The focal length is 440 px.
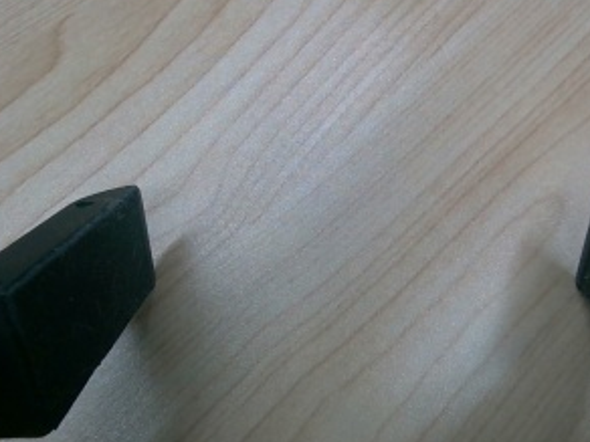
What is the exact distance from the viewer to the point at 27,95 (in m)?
0.119

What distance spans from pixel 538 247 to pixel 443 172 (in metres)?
0.027

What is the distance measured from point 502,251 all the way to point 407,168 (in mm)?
29

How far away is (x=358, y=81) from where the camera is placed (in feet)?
0.374

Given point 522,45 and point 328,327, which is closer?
point 328,327

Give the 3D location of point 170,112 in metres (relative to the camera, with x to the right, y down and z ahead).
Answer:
(-0.031, -0.028, 0.114)

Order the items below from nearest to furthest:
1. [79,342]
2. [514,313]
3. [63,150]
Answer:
[79,342]
[514,313]
[63,150]

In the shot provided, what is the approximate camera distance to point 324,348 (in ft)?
0.297

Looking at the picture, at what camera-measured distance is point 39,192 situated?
108 millimetres

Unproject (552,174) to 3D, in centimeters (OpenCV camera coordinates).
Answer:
(6.2, -1.1, 10.0)

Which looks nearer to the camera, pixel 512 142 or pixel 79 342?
pixel 79 342

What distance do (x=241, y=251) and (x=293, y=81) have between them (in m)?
0.048

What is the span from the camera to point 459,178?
0.102 metres

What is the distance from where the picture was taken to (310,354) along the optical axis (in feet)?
0.296

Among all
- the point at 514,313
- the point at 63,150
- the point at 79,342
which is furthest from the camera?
the point at 63,150

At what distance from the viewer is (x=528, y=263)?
0.093 metres

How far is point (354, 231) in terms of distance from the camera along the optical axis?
99 millimetres

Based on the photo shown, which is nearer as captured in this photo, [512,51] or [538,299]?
[538,299]

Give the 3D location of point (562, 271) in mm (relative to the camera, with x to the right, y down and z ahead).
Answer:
(59, 11, 92)

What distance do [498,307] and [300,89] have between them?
7.1 centimetres

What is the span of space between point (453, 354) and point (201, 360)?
0.052 meters

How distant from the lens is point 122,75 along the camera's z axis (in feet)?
0.393

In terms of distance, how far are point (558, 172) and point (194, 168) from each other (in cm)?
8.8
